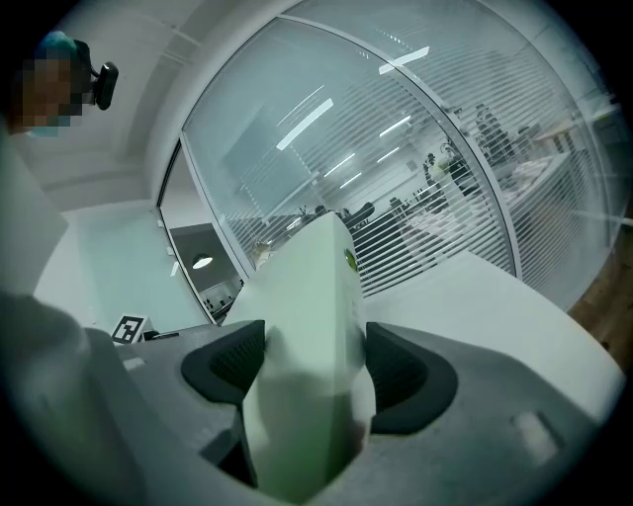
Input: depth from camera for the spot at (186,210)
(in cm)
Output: 152.6cm.
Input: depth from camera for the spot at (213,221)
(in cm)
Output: 72.5cm.
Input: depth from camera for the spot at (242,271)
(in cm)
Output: 72.9cm.
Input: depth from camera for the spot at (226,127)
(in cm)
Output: 57.8cm.
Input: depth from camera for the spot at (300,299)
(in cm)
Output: 9.6cm.
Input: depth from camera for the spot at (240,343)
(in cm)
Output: 6.1cm.
